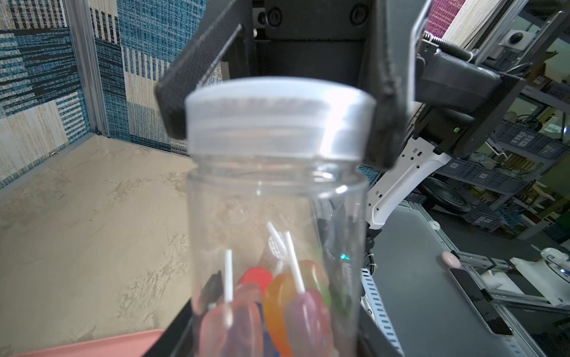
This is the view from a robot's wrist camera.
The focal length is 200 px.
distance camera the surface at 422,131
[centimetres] 35.3 cm
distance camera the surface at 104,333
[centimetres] 29.4 cm
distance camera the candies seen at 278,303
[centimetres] 5.3 cm
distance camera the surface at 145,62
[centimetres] 54.6 cm
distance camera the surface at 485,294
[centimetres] 57.3 cm
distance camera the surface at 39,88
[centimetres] 44.8 cm
